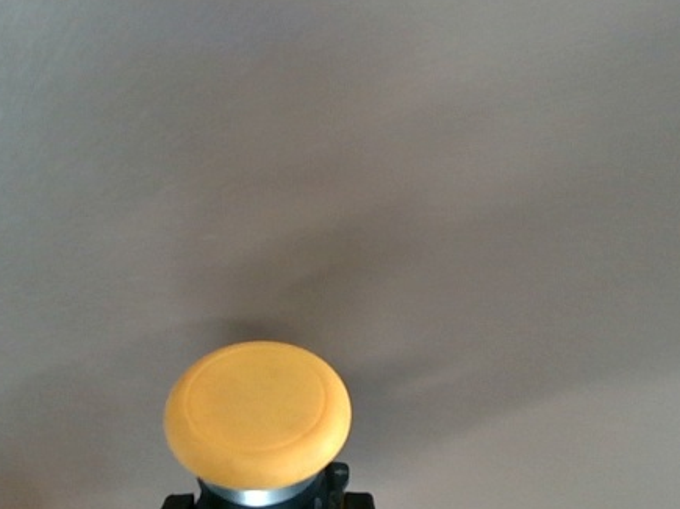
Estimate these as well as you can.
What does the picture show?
A rounded yellow-orange disc on a silver and black base sits at the bottom of the view, in front of a plain grey surface with soft shadows.
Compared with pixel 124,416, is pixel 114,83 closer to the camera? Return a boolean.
true
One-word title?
Disc
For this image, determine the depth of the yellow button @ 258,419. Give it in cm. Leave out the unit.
11.5
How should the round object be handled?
Gently, by its rim
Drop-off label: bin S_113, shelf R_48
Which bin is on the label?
The label says bin S_113.
